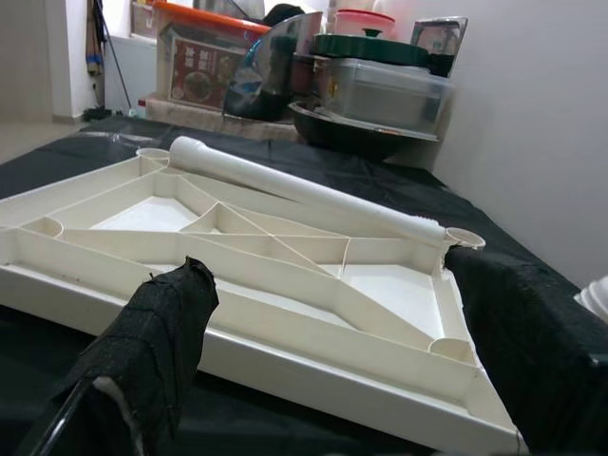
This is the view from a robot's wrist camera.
I'm trying to tell which is farther from the camera, point (411, 381) or the loose leg at (294, 185). Answer: loose leg at (294, 185)
Between point (382, 158) and the loose leg at (294, 185), how far is it (cm)? Round it. Just the number. Answer: 59
From this vantage point, how far off is point (293, 281) (cm)? Round it. Just the number. Answer: 36
